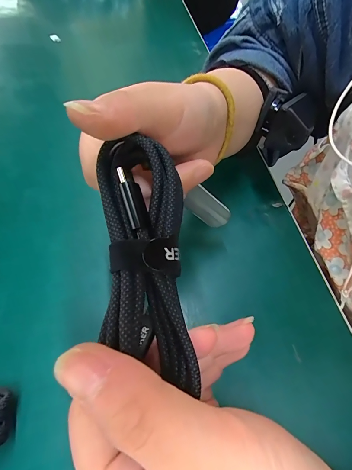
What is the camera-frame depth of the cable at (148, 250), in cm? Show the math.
Edge pixels: (139, 134), (163, 379)
True size across the view ≈ 9.7 cm
Size in pixels = √((163 − 139)² + (379 − 134)²) = 246 px
Focal length ≈ 280 px
Distance = focal length × true size / size in pixels = 280 × 9.7 / 246 = 11.0 cm
